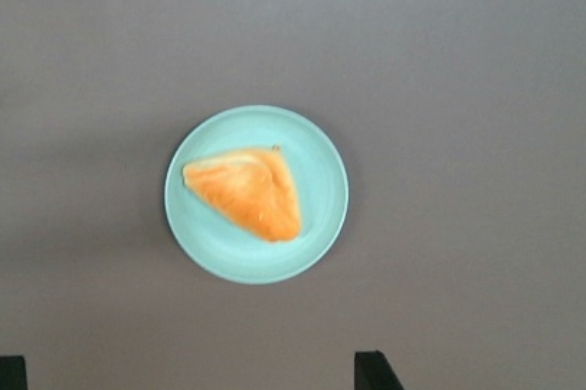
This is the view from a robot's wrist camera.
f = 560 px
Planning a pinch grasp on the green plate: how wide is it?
203 mm.
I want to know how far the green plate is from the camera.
632 mm.
